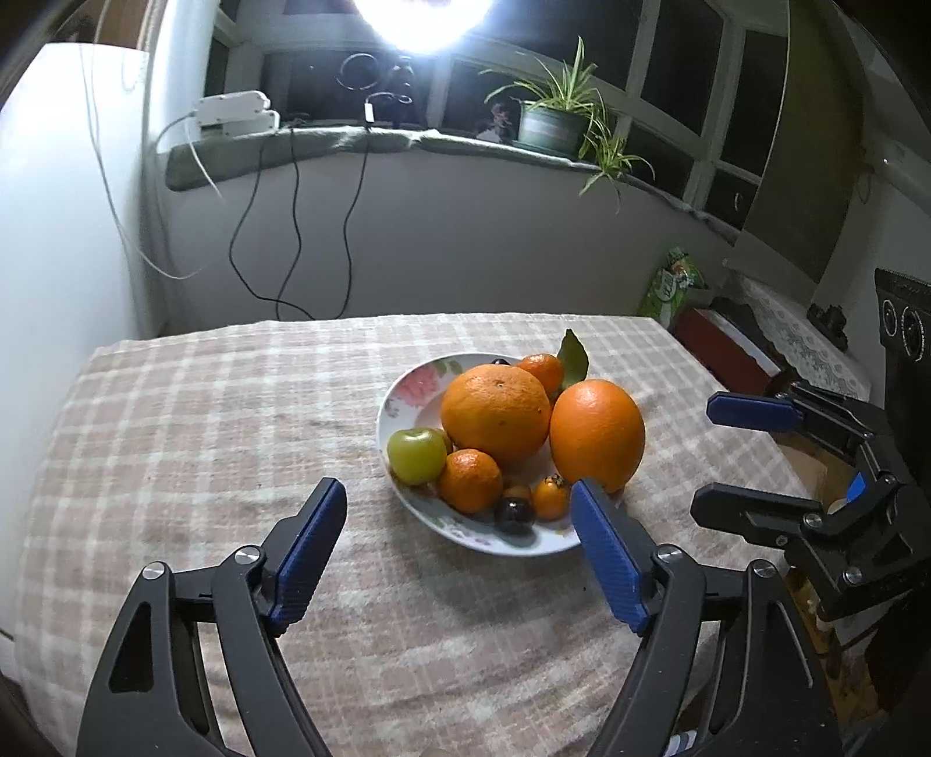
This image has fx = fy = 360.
Dragging both straight at the camera, does the green packet seen at [670, 288] reach it after the green fruit seen at [417, 456]?
Options: yes | no
-> yes
In a depth image where larger numbers mean farther from the camera, which would have the smaller value, the potted plant or the green fruit seen at [417, 456]?
Options: the green fruit | the potted plant
-> the green fruit
If this image were a map with north pointing up, which of the potted plant or the small orange fruit seen at [550, 497] would lie further north?
Options: the small orange fruit | the potted plant
-> the potted plant
Drag the green packet seen at [670, 288] horizontally toward the nearest side edge of the frame. Which of its sides is at the back, right or left?
Options: left | right
-> left
Viewing this photo on a small screen that starts at the top and scrolls down, which of the potted plant or the green packet seen at [670, 288] comes into view first?
Options: the potted plant | the green packet
-> the potted plant
